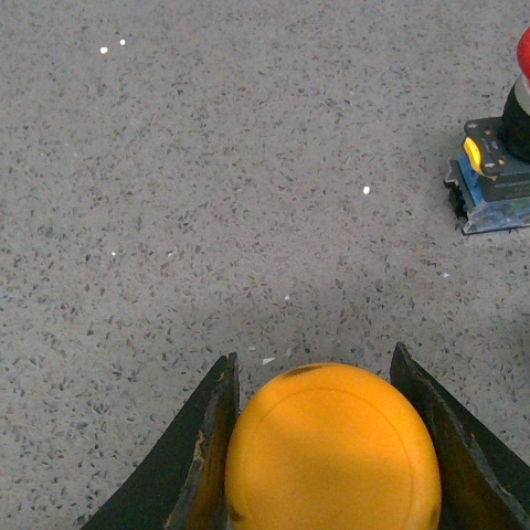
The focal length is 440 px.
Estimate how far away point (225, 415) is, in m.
0.08
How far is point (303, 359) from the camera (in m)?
0.16
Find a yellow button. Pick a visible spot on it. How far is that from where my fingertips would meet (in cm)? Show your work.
Where the fingertips would meet: at (305, 364), depth ≈ 10.2 cm
Yellow button: at (331, 449), depth ≈ 7.4 cm
Ahead = object depth - fingertip depth = 7.4 - 10.2 = -2.8 cm
Right of the fingertips ≈ 0.2 cm
Down from the fingertips ≈ 0.8 cm
Distance = √(ahead² + right² + down²) = √((-2.8)² + 0.2² + 0.8²) = 2.9 cm
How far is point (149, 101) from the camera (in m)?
0.23
